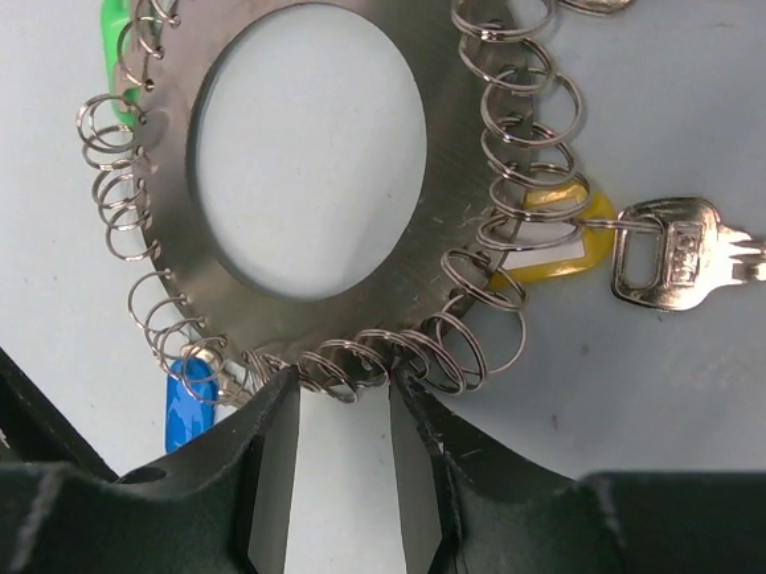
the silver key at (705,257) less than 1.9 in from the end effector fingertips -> No.
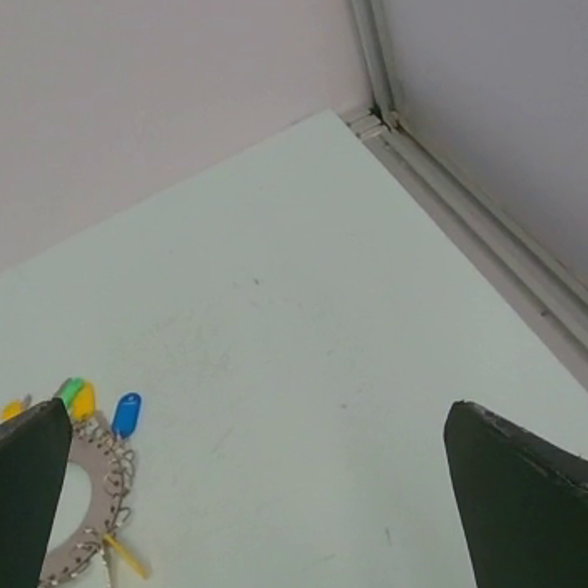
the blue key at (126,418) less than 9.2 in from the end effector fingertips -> No.
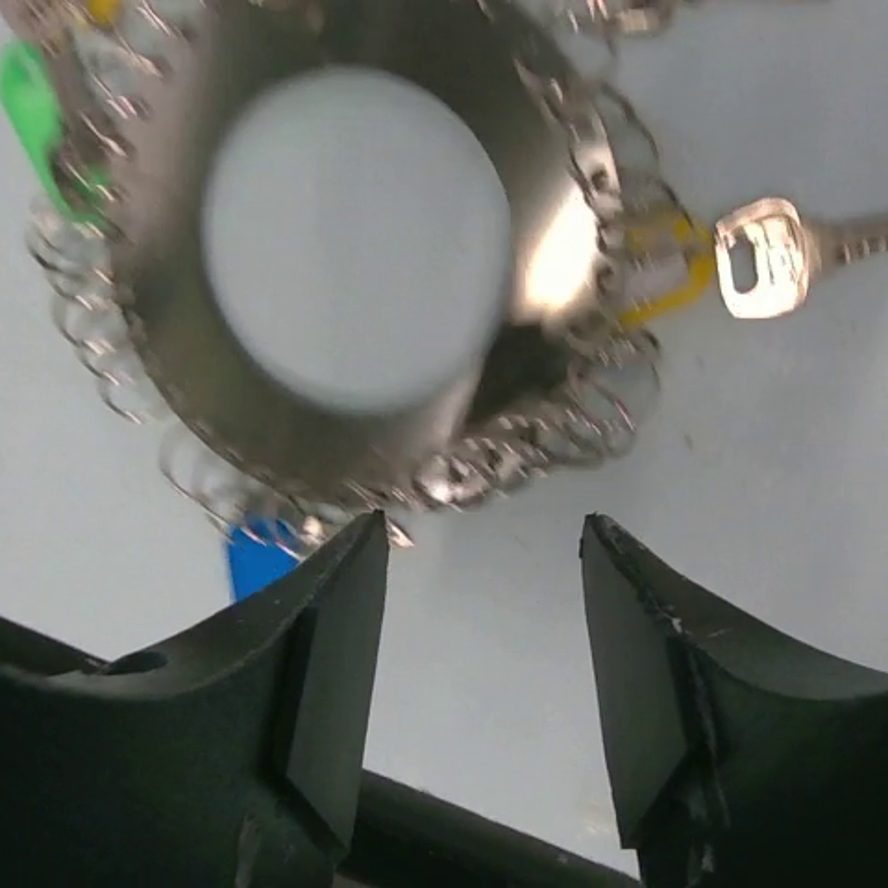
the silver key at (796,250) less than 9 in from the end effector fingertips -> Yes.
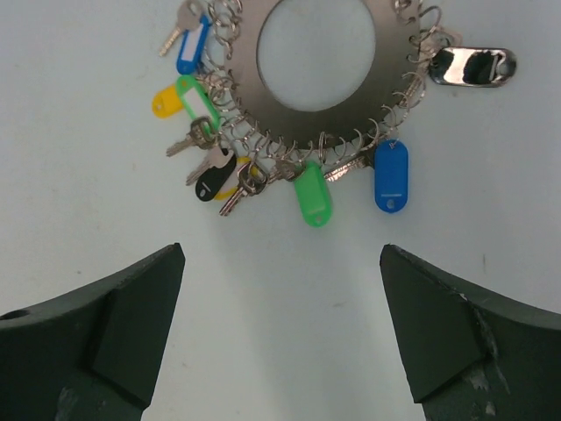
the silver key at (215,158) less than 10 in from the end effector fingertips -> Yes.
